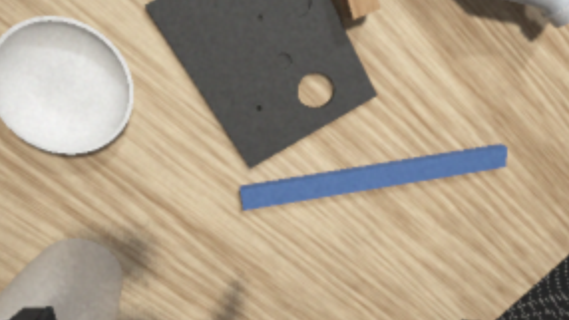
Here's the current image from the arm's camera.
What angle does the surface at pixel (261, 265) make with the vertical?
About 90 degrees
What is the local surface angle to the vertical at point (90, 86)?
About 90 degrees
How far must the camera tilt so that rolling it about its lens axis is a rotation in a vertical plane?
About 70 degrees
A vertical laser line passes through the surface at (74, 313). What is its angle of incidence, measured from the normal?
About 89 degrees
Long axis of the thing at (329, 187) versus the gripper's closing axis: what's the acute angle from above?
About 9 degrees
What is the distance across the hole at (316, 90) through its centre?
About 1.3 inches
